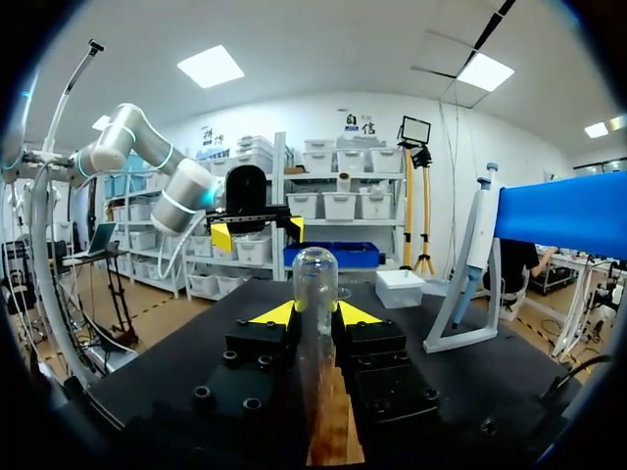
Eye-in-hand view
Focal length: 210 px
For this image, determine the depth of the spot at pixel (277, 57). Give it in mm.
Roughly 1567 mm

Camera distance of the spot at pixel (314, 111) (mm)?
Roughly 2315 mm

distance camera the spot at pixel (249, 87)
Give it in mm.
Roughly 2083 mm

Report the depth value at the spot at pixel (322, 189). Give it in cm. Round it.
Roughly 223 cm

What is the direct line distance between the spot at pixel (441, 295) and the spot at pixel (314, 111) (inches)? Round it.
Roughly 99 in

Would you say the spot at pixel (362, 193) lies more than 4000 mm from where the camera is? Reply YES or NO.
NO

